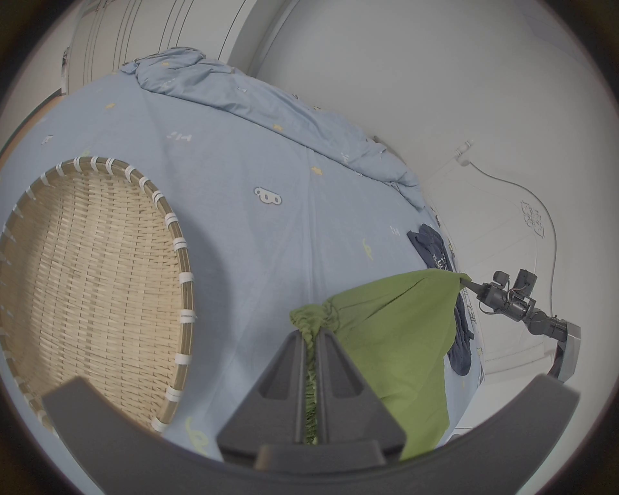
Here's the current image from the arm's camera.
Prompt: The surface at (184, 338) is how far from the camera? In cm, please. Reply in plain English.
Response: It's 8.4 cm away.

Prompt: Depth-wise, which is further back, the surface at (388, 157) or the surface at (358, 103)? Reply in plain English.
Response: The surface at (358, 103), I'd say.

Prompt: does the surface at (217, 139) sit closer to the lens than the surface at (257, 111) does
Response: Yes.

